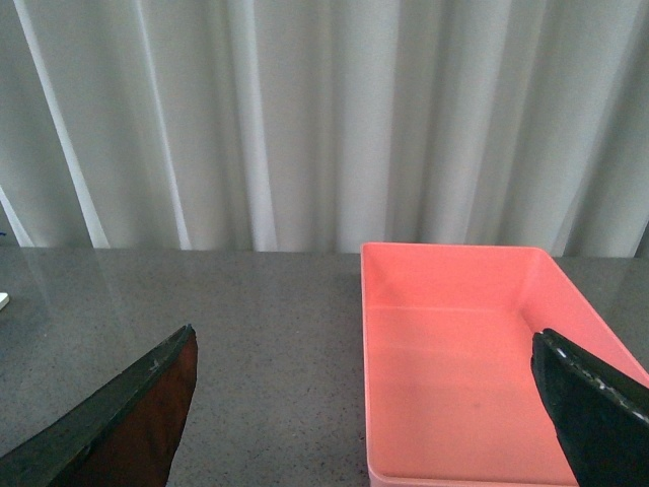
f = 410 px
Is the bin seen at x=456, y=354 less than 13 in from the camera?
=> nope
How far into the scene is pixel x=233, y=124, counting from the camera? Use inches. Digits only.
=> 25.7
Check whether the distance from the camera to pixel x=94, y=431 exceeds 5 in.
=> nope
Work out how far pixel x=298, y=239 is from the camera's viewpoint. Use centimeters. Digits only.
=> 73.1
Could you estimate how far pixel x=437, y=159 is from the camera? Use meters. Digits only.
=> 0.656
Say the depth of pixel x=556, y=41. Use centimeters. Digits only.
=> 56.3
